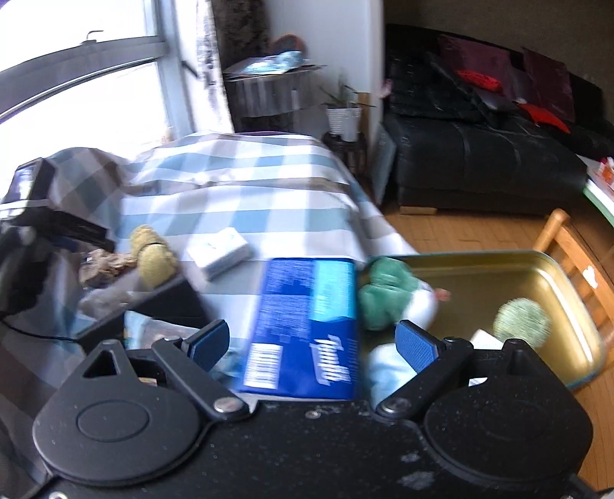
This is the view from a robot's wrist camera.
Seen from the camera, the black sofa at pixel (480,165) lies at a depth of 86.9 centimeters.
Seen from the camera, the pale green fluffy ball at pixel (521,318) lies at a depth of 22.4 centimeters.
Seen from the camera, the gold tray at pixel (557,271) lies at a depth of 28.8 centimeters.
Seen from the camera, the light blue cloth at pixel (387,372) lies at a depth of 21.9 centimeters.
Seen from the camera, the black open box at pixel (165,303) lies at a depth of 27.7 centimeters.
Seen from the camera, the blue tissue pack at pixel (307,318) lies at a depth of 24.2 centimeters.
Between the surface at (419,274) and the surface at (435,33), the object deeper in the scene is the surface at (435,33).
